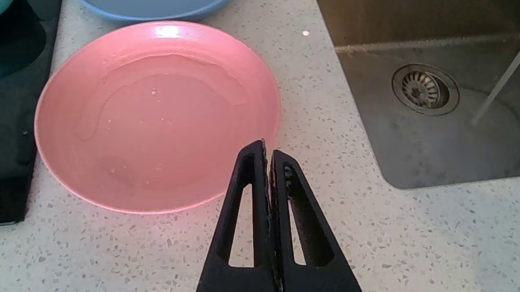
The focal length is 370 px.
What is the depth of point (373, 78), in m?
0.664
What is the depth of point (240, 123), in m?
0.320
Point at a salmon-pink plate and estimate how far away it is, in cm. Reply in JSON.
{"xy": [159, 100], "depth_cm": 34.2}
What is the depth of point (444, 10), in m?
0.677
